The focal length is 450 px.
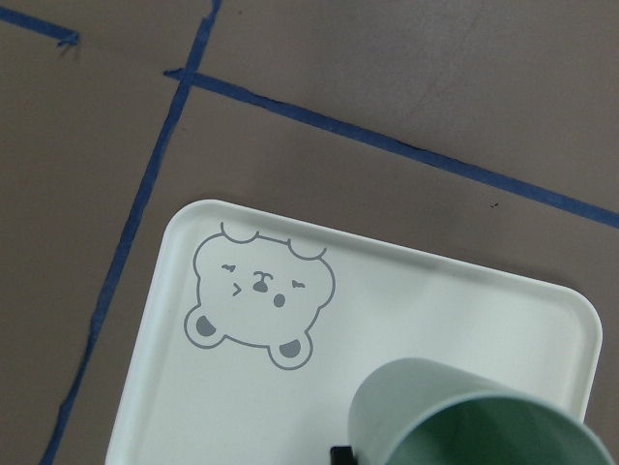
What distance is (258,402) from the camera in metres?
0.317

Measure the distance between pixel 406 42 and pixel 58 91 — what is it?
10.24 inches

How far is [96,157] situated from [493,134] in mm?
290

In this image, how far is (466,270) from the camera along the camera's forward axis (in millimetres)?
317

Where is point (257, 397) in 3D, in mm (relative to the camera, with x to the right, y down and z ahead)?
(-38, 118, 317)

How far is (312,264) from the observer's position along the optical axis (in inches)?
12.63

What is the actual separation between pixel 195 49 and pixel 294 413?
273mm

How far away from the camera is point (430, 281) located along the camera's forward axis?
1.045ft

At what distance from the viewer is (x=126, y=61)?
1.087ft

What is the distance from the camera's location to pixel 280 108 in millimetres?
327

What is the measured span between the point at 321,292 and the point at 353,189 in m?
0.077

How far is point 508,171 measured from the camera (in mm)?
322

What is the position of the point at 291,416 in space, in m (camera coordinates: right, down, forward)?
(-0.014, 0.131, 0.316)

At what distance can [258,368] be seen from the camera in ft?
1.045

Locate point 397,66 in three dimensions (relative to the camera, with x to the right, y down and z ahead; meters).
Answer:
(0.064, -0.120, 0.327)

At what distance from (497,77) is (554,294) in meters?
0.160

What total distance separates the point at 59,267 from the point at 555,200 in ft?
1.187

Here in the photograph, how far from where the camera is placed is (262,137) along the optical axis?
0.327m
